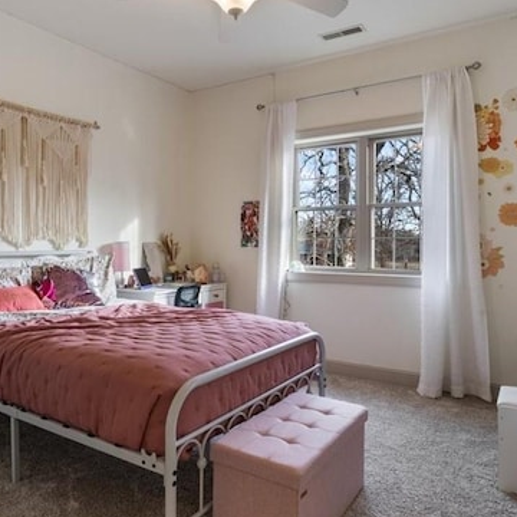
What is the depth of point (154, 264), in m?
4.602
